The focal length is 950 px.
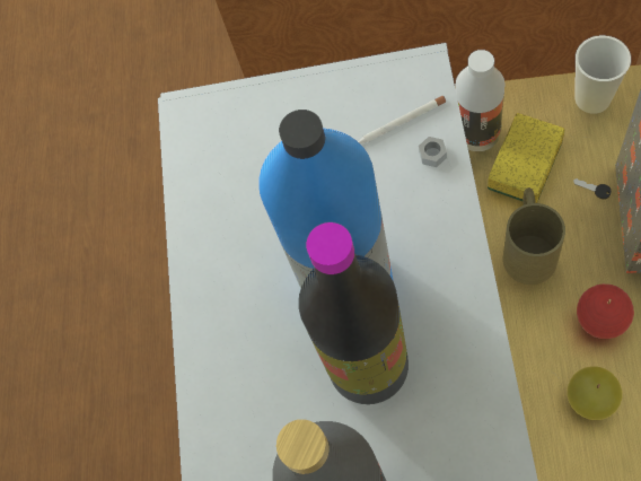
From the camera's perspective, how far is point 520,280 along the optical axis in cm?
117.1

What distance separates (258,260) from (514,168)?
0.41 metres

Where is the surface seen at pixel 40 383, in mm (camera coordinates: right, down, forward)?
(-558, 284, 1907)

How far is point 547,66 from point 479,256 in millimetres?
1040

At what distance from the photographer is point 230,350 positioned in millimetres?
921

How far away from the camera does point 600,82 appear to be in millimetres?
1167

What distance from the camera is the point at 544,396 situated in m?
1.12

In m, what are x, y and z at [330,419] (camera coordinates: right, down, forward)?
(0.009, 0.165, 0.883)

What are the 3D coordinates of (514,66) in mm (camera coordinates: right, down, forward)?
(377, -339, 1851)

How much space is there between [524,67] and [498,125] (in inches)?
27.26

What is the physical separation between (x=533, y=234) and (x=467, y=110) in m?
0.18

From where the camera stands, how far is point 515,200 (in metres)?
1.22

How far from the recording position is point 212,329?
0.93 meters

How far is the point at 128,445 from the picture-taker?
6.020 feet

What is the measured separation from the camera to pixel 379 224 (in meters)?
0.77

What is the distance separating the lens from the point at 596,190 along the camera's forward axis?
120.9 centimetres

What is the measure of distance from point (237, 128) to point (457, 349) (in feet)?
1.09
